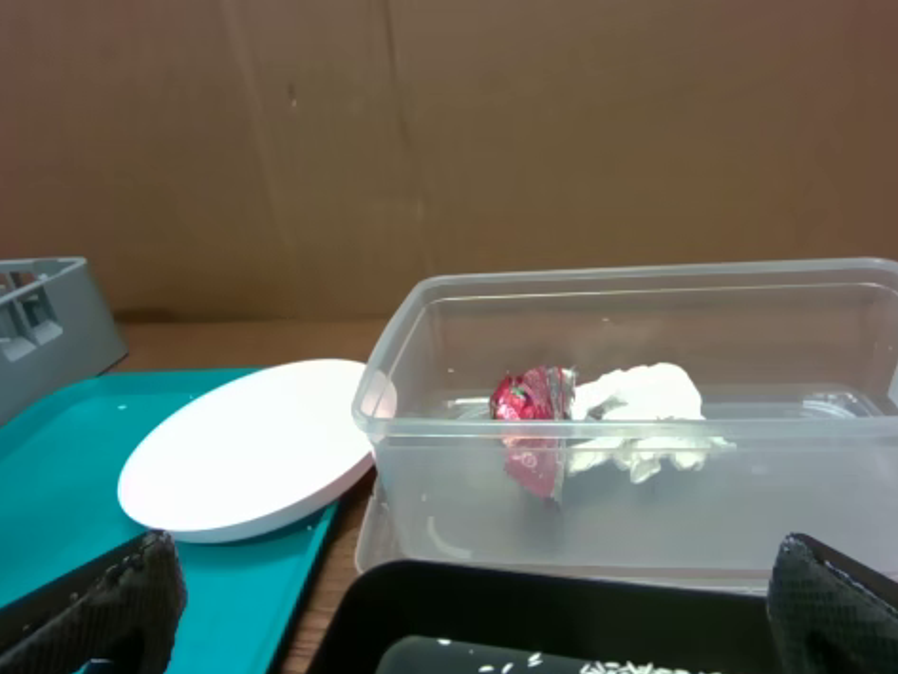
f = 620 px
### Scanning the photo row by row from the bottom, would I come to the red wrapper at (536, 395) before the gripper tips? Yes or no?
No.

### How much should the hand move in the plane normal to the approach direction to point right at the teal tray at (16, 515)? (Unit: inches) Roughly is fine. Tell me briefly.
The gripper should go 12 inches left and 8 inches down.

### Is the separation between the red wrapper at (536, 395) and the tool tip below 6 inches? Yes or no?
no

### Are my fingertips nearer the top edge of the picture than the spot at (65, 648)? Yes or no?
Yes.

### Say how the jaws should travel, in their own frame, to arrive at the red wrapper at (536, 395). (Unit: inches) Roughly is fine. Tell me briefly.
Move 2 inches right, 5 inches down and 11 inches forward.

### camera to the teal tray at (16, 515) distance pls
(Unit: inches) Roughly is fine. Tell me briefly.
I'd estimate 16 inches.

